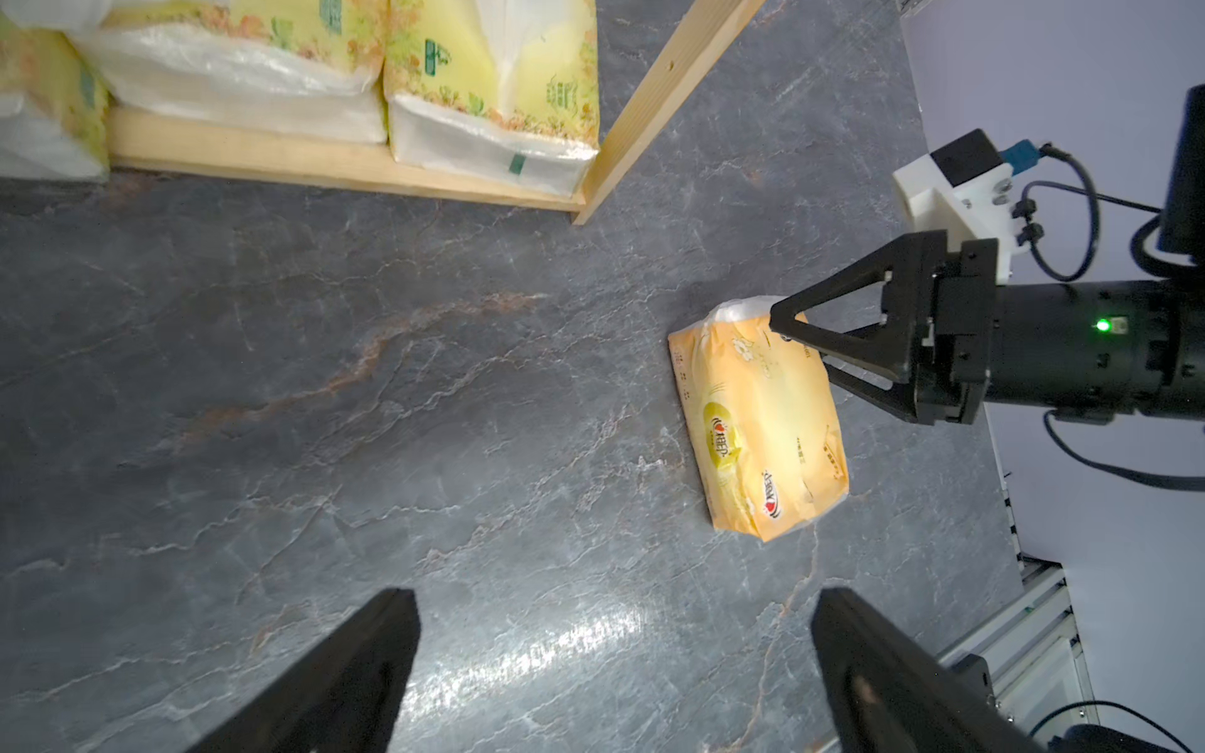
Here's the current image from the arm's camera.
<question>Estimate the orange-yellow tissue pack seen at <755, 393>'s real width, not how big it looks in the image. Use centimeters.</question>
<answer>9.9 centimeters, roughly.</answer>
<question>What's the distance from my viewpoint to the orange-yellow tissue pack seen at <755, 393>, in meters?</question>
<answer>It's 0.258 meters away.</answer>
